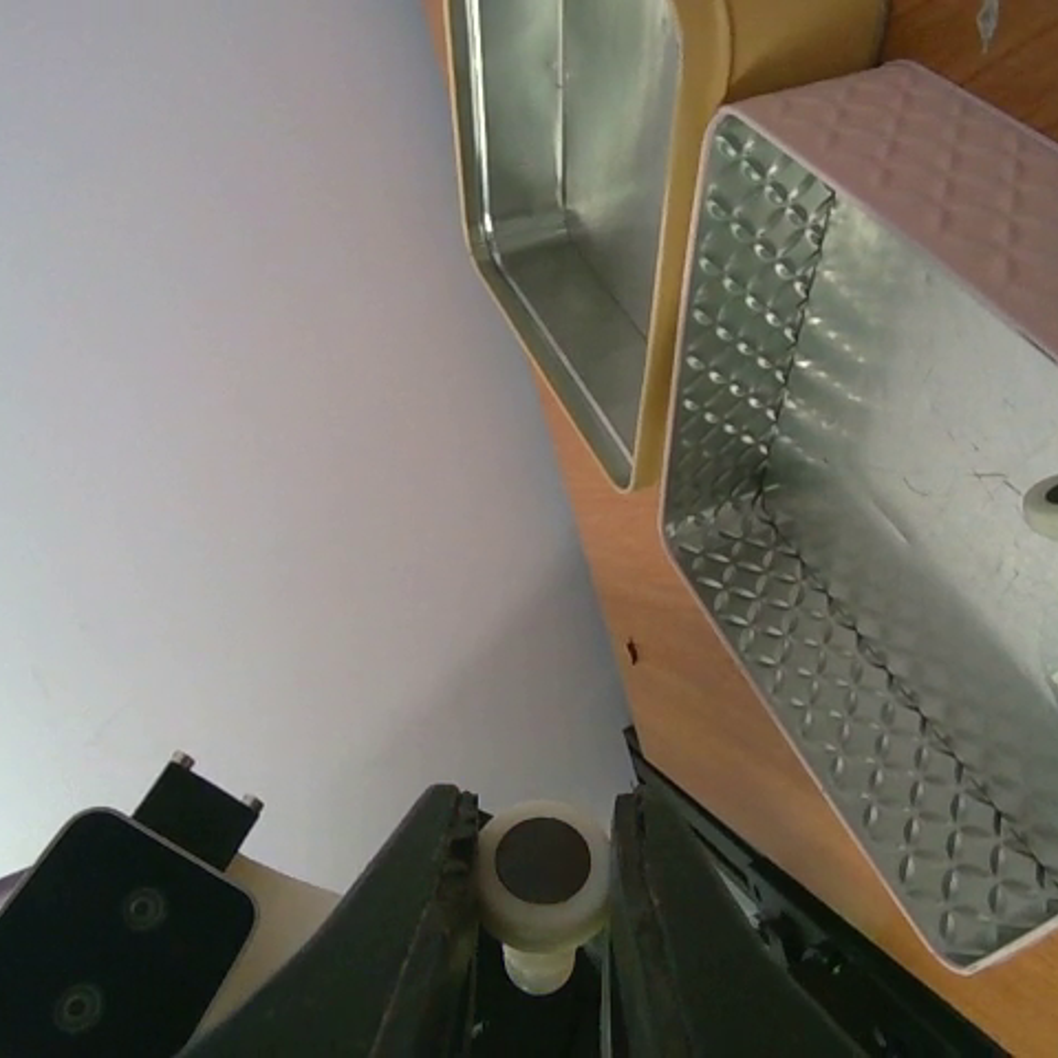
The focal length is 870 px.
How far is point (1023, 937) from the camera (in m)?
0.194
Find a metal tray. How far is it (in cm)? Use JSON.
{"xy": [940, 318], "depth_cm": 22.2}
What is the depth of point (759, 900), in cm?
49.0
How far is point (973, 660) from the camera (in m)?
0.256
